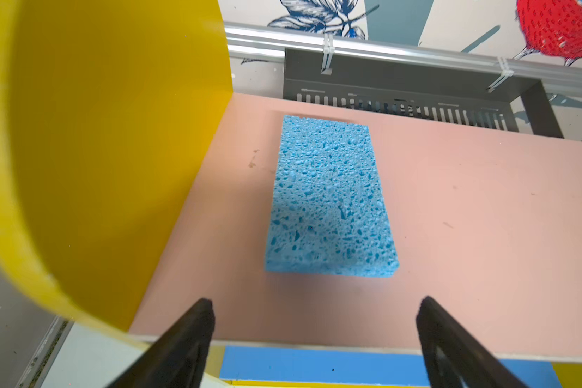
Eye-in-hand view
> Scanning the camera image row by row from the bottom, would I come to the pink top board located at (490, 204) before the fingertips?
no
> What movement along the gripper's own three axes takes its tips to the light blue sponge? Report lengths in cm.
1.1 cm to the right; 0.3 cm up; 6.8 cm forward
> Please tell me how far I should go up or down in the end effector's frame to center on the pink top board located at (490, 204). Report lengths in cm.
2.2 cm down
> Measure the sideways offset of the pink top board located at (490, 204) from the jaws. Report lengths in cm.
14.5 cm to the right
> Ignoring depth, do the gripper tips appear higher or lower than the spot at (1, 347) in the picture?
higher
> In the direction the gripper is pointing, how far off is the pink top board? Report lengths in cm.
10.1 cm
